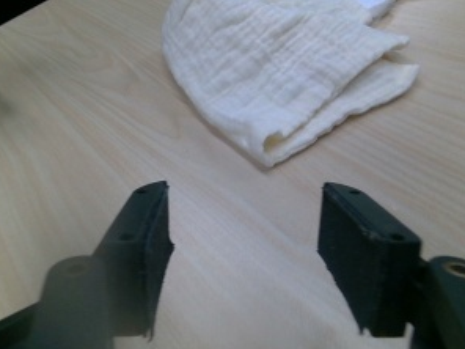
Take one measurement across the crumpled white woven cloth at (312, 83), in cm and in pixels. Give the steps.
True size ≈ 15.5 cm
Opposite edges: (178, 83), (412, 83)
Apparent size = 412 − 178 = 234 px
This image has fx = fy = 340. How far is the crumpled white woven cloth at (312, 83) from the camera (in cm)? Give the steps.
Distance from the camera = focal length × true size ÷ apparent size = 340 × 15.5 ÷ 234 = 22.5 cm
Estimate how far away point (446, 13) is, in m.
0.252
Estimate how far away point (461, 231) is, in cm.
15.7
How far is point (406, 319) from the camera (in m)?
0.076
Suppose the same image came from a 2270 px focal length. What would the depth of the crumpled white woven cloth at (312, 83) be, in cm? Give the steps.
Distance from the camera = focal length × true size ÷ apparent size = 2270 × 15.5 ÷ 234 = 150.4 cm
